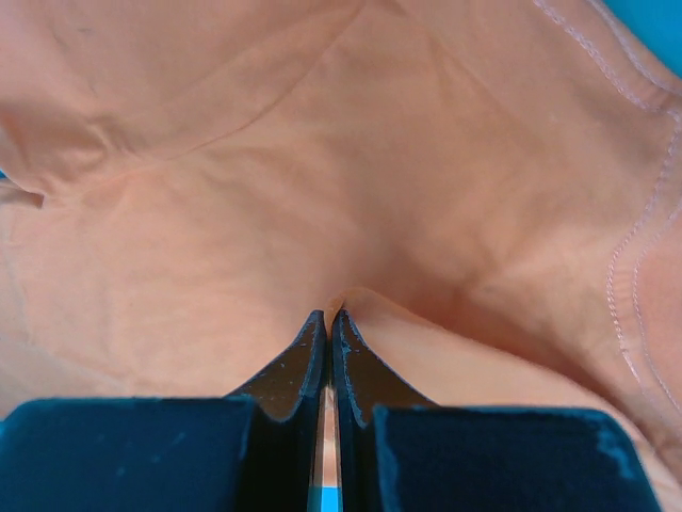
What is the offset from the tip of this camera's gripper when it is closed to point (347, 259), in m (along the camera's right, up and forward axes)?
(0.007, 0.020, 0.047)

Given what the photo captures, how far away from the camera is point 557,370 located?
20.1cm

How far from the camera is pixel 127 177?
0.648 feet

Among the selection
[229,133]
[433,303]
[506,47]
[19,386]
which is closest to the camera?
[506,47]

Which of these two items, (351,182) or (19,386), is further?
(19,386)

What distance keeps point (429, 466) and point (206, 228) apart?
19.2 centimetres

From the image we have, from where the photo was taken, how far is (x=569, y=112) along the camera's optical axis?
0.14 meters

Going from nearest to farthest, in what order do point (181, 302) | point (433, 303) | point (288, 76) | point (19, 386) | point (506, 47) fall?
1. point (506, 47)
2. point (288, 76)
3. point (433, 303)
4. point (181, 302)
5. point (19, 386)

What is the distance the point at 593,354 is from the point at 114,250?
251 millimetres

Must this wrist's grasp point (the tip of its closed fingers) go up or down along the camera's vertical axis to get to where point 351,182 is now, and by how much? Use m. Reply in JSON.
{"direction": "up", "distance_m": 0.051}

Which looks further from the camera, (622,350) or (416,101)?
(622,350)

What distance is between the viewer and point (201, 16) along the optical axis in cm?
14.5

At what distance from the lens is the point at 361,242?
188 millimetres

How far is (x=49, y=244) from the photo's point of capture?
0.24m

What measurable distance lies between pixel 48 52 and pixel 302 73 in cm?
10.8

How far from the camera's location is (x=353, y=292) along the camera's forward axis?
0.19 metres

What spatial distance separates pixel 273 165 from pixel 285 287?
2.70 inches

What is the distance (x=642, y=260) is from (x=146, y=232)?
0.23 m

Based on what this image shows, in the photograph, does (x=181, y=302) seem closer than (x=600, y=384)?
No

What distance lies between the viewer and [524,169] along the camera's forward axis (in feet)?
0.49

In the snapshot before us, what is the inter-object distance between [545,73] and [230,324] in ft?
0.66

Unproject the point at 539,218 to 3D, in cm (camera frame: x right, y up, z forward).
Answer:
(7.6, 1.6, 16.0)

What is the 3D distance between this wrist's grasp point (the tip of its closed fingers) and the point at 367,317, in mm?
34

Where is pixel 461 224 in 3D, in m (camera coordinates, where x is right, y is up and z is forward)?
(0.049, 0.014, 0.169)

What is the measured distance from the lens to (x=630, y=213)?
150mm

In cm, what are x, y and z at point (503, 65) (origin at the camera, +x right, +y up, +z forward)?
(5.2, 6.2, 13.2)

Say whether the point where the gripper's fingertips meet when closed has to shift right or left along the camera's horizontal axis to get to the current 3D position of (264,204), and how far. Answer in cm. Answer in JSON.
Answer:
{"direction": "left", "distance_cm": 3.1}
